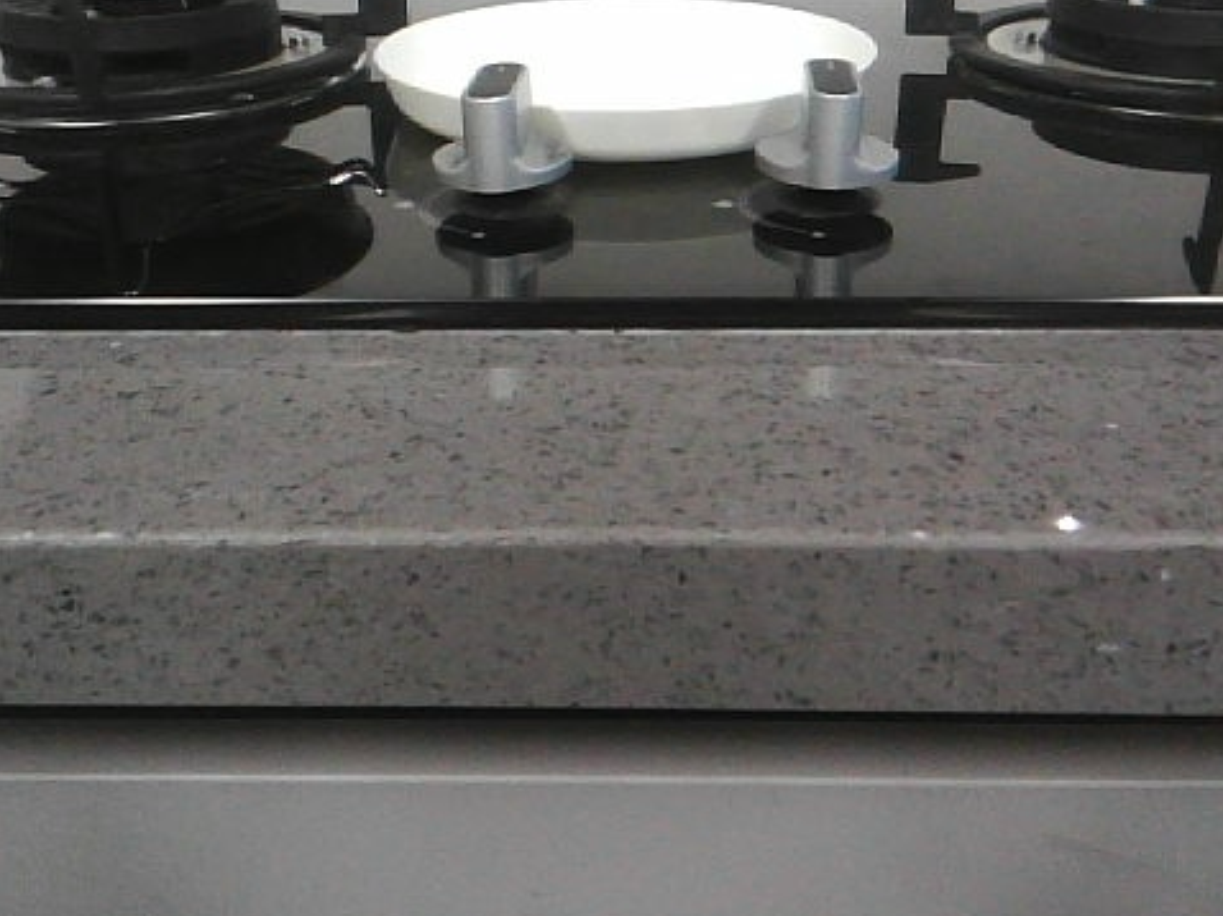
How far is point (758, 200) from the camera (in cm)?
40.9
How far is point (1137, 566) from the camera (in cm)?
23.3
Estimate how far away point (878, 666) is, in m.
0.24
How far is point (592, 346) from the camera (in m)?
0.31
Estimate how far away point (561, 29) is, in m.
0.55
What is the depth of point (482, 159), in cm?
34.9
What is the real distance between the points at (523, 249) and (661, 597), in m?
0.15
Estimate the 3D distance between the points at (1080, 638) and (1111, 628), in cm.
0.6
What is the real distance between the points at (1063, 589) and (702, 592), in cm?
6.7
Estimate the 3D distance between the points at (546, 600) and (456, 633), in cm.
1.9
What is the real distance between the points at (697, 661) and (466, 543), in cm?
5.0
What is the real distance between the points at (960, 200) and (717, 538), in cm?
64.3
